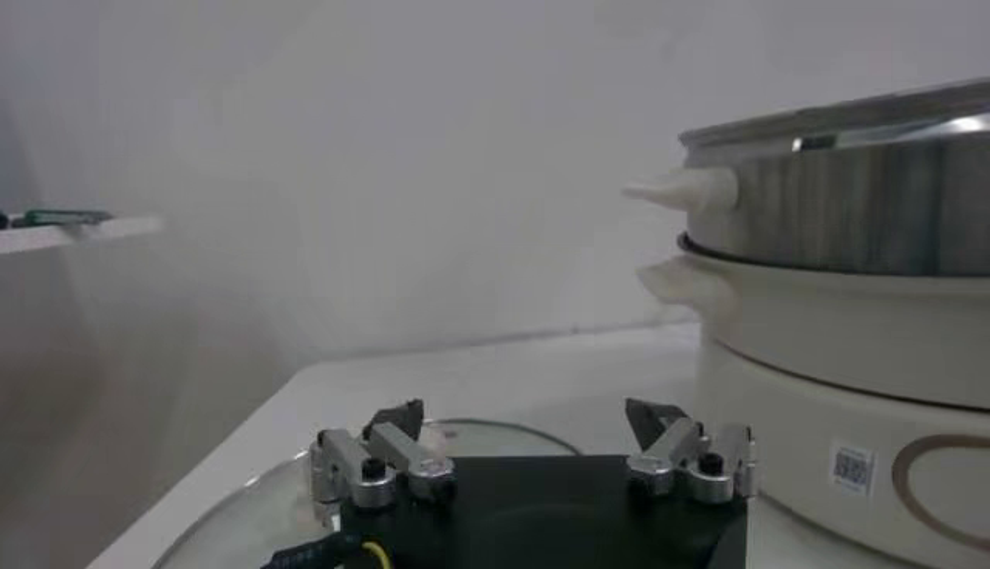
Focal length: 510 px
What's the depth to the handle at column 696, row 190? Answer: approx. 28 cm
